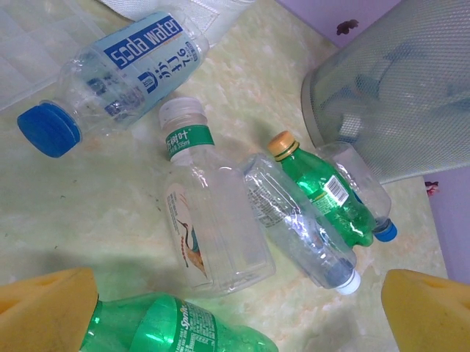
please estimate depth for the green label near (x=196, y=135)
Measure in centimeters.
23.6cm
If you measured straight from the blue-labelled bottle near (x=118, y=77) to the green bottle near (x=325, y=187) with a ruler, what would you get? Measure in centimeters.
21.8cm
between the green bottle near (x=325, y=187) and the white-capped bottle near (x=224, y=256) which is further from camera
The green bottle
